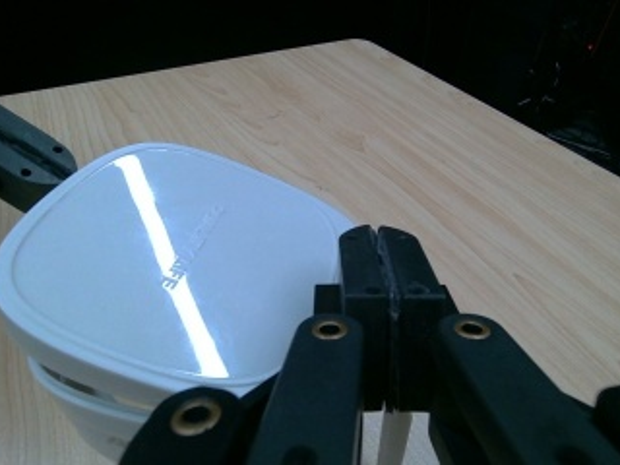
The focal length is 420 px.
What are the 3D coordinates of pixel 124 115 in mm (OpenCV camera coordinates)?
(-177, -113, 416)

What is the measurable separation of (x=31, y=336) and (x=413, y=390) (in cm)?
7.3

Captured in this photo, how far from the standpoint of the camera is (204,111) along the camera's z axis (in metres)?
0.427

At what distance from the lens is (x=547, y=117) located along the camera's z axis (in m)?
1.683

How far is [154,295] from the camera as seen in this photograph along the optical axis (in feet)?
0.315

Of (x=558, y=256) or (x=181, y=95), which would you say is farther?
(x=181, y=95)

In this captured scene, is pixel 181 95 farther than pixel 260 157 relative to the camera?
Yes

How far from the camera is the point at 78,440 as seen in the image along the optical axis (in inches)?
7.71

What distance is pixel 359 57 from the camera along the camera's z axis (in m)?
0.547

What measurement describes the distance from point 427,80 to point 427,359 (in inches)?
19.33

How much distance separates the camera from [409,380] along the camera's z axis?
7.7cm

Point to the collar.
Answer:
[84, 407]

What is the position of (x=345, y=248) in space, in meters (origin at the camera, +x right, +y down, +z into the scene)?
(0.009, 0.004, 0.098)

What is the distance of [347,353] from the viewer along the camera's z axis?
65 mm

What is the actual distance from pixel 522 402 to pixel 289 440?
0.030 metres

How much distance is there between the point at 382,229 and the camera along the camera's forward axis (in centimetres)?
11.3

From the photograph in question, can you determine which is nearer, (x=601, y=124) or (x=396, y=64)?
(x=396, y=64)

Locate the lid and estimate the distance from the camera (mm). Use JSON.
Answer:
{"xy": [161, 262], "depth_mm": 104}

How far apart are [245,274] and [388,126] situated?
0.342 m
